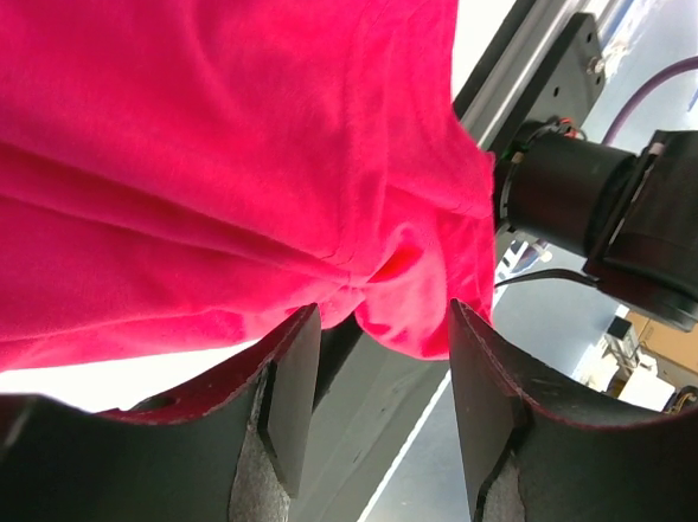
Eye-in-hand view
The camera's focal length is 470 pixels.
end effector to the pink cloth at (235, 148) axial = 26 mm
the pink cloth at (235, 148) horizontal side vs hand = left
